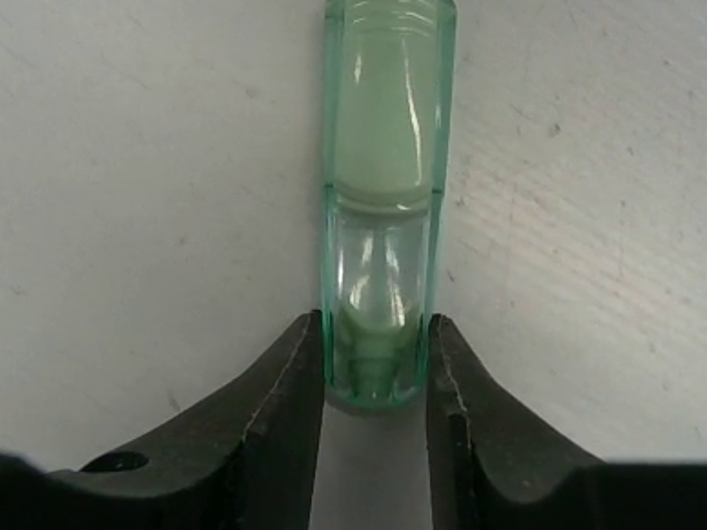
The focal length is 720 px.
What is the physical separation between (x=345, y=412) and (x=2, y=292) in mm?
77

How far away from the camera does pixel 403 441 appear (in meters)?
0.152

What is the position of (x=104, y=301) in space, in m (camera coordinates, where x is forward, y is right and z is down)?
(0.155, -0.052, 0.008)

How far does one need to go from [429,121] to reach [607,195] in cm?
4.2

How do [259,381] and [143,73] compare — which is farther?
[143,73]

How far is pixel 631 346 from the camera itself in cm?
14.8

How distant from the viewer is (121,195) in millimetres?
154

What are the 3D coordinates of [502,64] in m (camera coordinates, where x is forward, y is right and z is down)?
(0.149, 0.032, -0.043)

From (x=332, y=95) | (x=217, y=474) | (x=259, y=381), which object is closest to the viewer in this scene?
(x=217, y=474)

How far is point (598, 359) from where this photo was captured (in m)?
0.148

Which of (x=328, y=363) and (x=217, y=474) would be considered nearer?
(x=217, y=474)

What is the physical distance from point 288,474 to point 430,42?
87 mm

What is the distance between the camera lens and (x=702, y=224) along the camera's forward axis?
14.7 centimetres

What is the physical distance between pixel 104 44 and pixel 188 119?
0.079 ft

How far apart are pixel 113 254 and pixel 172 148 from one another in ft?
0.084

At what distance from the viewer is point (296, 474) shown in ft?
0.354

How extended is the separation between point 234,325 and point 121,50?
0.063 meters

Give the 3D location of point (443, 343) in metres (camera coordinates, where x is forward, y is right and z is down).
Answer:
(0.127, 0.016, 0.014)

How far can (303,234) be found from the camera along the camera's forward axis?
0.499 feet

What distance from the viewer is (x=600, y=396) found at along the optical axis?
0.148 m

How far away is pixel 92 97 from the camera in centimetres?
15.5

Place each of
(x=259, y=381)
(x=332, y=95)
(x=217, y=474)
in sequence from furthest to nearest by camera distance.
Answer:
(x=332, y=95), (x=259, y=381), (x=217, y=474)
